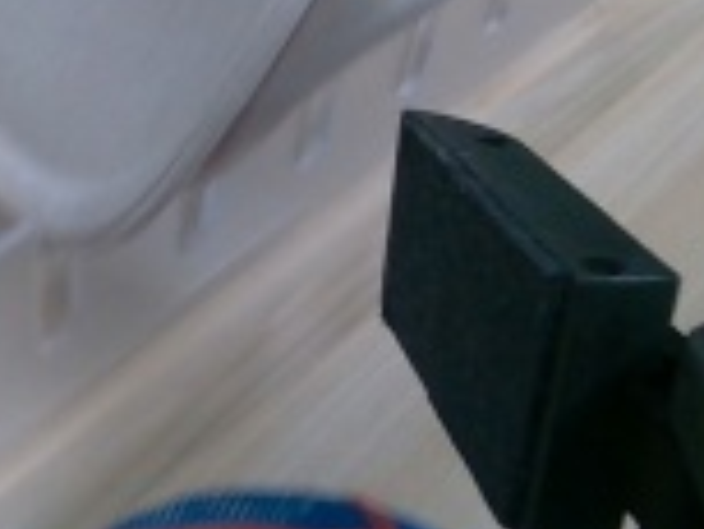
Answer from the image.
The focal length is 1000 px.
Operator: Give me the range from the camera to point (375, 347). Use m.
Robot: Maybe 0.255 m.
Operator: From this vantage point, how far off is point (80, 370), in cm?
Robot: Around 22.5 cm.
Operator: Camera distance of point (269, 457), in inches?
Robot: About 9.1 in.
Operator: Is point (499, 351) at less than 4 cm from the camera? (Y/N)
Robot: N
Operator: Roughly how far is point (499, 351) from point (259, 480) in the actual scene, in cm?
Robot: It comes to 14.8 cm.
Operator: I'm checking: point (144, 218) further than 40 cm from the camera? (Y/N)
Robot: N
